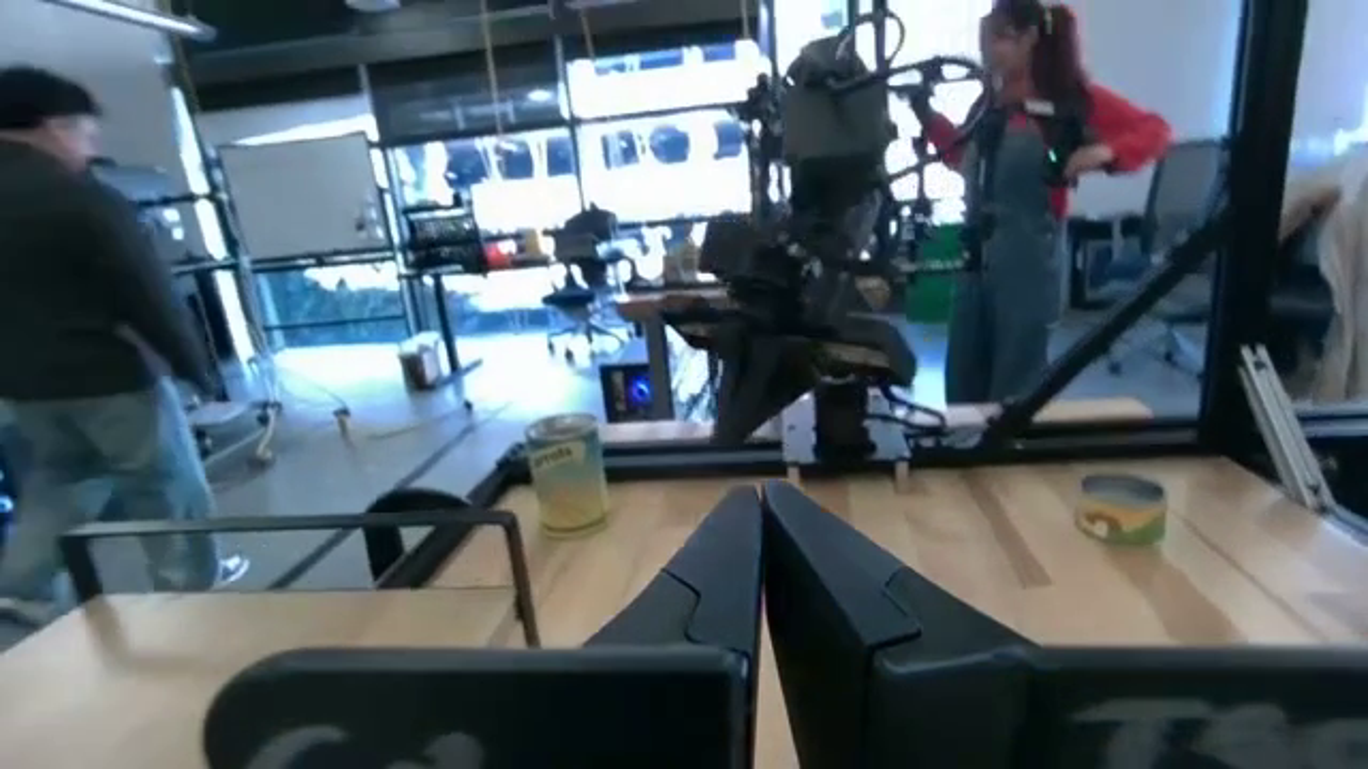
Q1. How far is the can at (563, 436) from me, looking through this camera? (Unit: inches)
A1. approximately 24.2 inches

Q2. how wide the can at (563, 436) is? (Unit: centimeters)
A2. approximately 6.3 centimeters

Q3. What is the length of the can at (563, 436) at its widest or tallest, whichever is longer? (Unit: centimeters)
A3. approximately 11.1 centimeters

